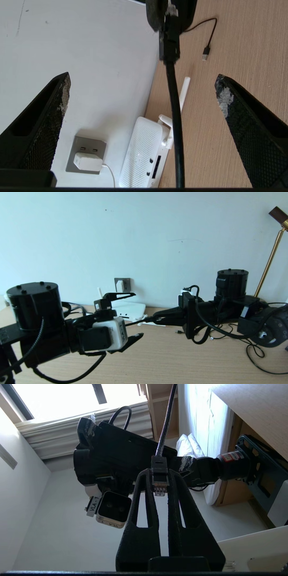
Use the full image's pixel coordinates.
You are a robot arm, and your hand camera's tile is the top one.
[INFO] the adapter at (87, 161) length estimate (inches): 2.8
